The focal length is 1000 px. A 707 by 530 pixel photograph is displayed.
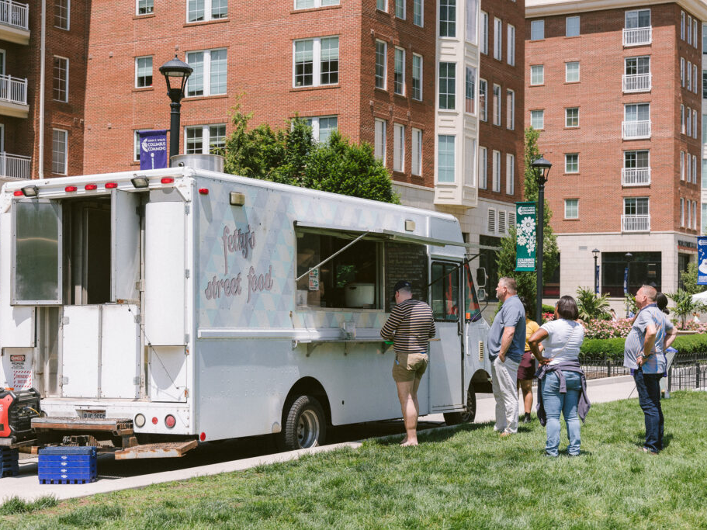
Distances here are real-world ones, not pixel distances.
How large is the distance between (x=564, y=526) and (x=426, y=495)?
1.37 m

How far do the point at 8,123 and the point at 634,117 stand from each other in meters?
40.1

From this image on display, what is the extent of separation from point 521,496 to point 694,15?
64.5 metres

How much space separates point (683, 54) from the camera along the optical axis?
2521 inches

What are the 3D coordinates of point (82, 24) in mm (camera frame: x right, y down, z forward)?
(-11277, -10017, 41557)

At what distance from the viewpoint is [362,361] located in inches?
513

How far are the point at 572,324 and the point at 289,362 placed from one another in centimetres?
324

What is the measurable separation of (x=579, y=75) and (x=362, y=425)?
2122 inches

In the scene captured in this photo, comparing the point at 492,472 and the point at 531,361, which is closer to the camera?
the point at 492,472

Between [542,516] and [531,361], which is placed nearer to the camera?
[542,516]

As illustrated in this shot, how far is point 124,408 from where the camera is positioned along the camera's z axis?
10237mm

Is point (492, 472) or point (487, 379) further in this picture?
point (487, 379)

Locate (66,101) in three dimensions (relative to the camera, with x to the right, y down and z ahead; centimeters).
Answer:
(-1172, -668, 4074)

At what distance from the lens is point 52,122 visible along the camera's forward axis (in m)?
39.8

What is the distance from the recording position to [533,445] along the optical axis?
11.8 m

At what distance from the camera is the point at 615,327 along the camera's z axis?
3361cm

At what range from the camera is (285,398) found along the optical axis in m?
11.5

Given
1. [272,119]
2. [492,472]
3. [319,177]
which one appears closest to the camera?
[492,472]

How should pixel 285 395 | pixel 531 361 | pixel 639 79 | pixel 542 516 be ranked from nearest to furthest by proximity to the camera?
1. pixel 542 516
2. pixel 285 395
3. pixel 531 361
4. pixel 639 79

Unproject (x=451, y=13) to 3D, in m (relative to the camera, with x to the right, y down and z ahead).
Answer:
(4.05, -10.41, 41.48)

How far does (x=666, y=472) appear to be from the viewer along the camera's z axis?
32.7ft

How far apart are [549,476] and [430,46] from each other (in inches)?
1299

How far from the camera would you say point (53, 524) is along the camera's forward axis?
7.23m
